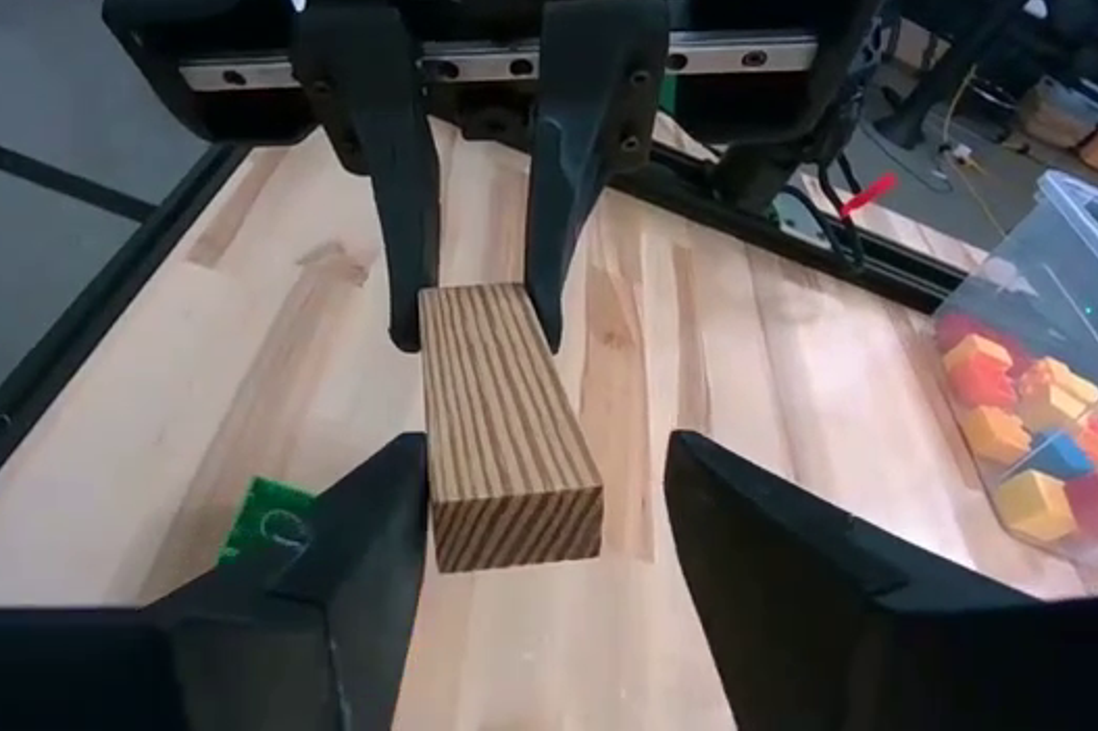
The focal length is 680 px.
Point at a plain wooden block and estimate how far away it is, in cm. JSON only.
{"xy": [513, 477], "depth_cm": 9.3}
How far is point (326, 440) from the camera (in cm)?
30.7
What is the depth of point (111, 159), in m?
1.563
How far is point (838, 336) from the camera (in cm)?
52.9
